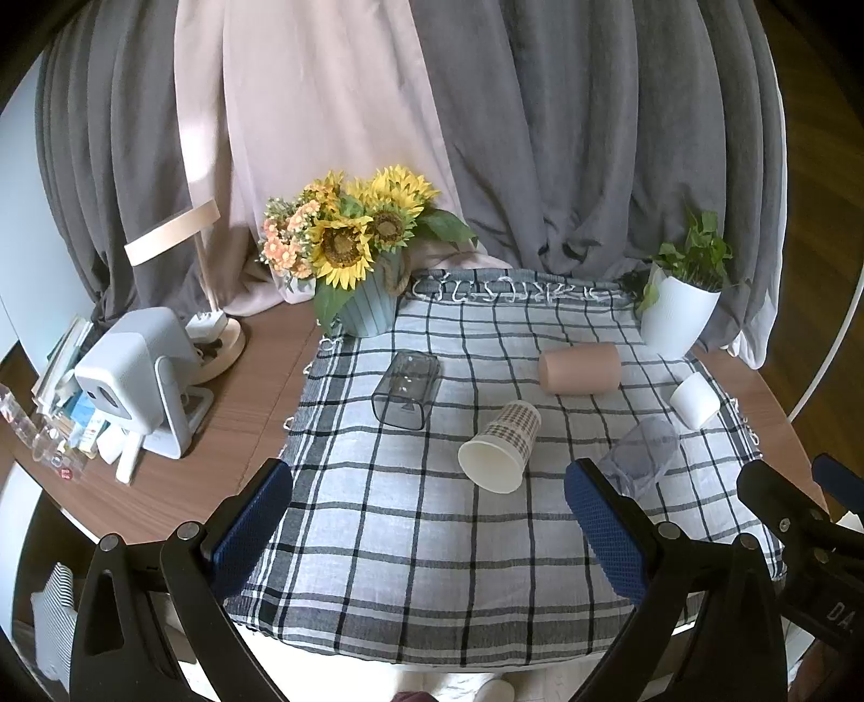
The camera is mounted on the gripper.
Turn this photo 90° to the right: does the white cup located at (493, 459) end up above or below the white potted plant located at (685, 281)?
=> Above.
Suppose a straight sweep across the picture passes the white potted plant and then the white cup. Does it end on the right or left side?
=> Left.
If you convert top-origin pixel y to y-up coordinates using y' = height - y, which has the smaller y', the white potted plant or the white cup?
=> The white cup.
